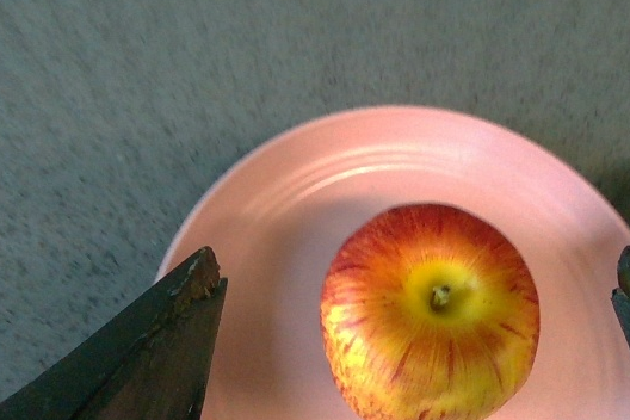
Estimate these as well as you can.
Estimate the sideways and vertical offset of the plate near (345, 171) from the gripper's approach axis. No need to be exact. In the gripper's frame, pointing the fingers straight at the plate near (345, 171) calls for a shift of 0.02m to the left and 0.05m down.
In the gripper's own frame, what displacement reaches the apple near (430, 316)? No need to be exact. It's 0.01m to the right, 0.04m down and 0.02m forward.
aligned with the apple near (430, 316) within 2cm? Nope.
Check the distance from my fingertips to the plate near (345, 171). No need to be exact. 0.13m in a straight line.
